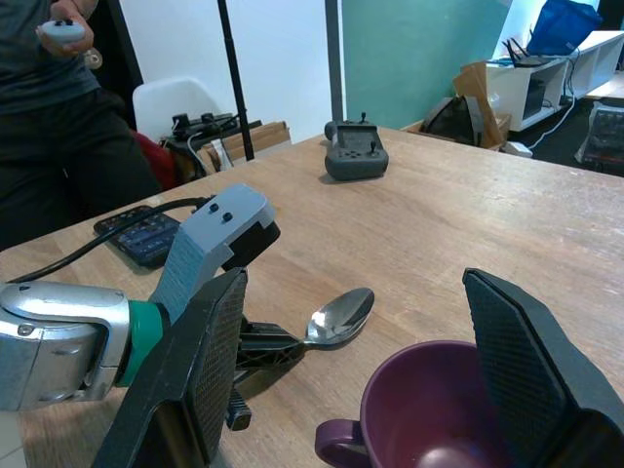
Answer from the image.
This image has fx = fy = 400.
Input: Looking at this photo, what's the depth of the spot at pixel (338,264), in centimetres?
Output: around 39.8 centimetres
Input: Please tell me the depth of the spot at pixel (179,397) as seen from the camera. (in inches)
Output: around 2.6 inches
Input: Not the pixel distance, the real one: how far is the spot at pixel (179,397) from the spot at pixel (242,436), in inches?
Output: around 8.2 inches
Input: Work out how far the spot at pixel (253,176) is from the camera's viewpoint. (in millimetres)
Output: around 634 millimetres
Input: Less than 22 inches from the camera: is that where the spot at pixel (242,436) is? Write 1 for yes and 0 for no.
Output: 1
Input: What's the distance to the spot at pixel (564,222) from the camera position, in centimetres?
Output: around 42.2 centimetres
